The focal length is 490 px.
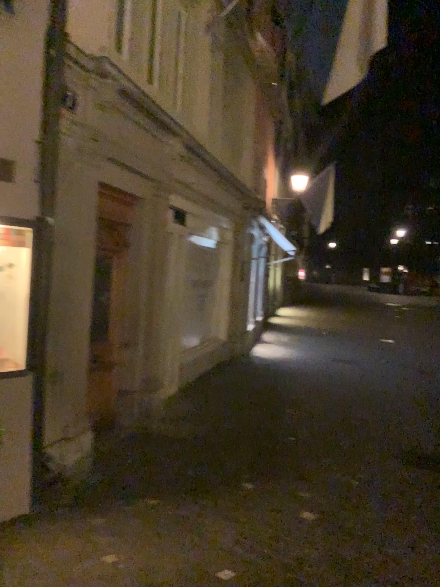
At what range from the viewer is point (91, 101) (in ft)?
11.9

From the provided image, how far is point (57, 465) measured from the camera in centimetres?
368

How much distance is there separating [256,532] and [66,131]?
301 cm

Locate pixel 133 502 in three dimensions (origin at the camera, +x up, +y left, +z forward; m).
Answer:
(-1.54, 0.62, 3.52)

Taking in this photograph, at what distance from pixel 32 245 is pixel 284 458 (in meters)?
3.04

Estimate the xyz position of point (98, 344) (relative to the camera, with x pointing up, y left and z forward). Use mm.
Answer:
(-562, 1192, 4855)

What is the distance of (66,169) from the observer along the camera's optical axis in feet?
11.3

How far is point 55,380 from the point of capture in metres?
3.55

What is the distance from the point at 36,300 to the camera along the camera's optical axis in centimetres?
320

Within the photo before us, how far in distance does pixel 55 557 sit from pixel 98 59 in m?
3.26

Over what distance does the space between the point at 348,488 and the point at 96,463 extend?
83.5 inches

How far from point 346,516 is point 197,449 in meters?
1.61

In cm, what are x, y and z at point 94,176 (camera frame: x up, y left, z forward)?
(88, 100, 393)

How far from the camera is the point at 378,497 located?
3955mm

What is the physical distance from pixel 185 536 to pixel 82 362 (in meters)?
1.54

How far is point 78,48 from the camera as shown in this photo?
340 cm

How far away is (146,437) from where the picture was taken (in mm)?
4895

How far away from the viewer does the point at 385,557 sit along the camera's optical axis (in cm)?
309
